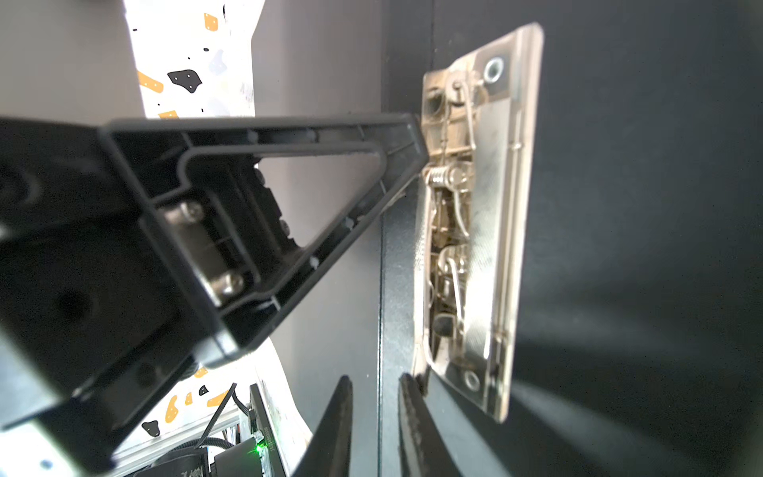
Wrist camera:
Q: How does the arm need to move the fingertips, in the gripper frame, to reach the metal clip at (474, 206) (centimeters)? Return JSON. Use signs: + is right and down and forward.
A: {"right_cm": 3.0, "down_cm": -6.0, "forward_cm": 1.1}
